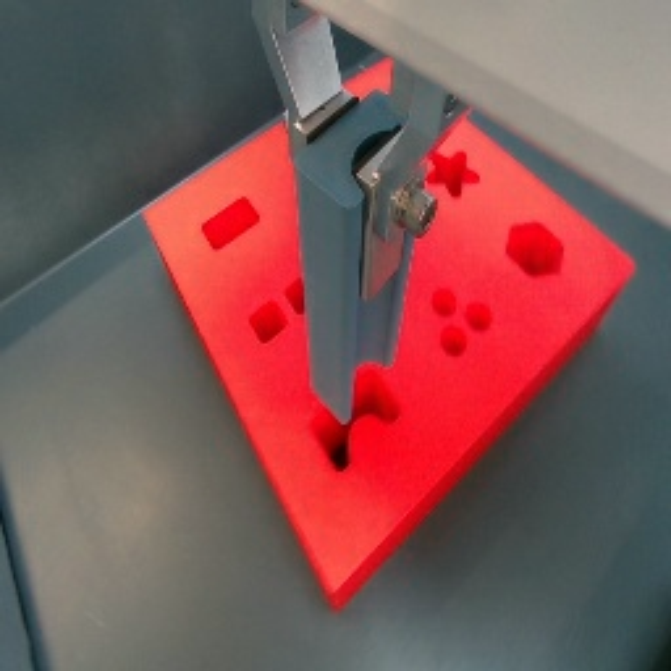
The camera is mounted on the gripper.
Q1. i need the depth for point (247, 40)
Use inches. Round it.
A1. The depth of point (247, 40) is 14in.

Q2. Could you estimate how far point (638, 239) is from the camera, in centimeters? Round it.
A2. Point (638, 239) lies at roughly 31cm from the camera.

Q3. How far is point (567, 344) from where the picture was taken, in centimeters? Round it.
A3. From the viewpoint of this photo, point (567, 344) is 23cm away.

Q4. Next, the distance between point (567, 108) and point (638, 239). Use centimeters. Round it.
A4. The direct distance between point (567, 108) and point (638, 239) works out to 33cm.

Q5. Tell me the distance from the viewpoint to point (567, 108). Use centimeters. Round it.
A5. Point (567, 108) sits 6cm from the camera.

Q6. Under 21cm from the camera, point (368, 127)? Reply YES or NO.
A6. YES

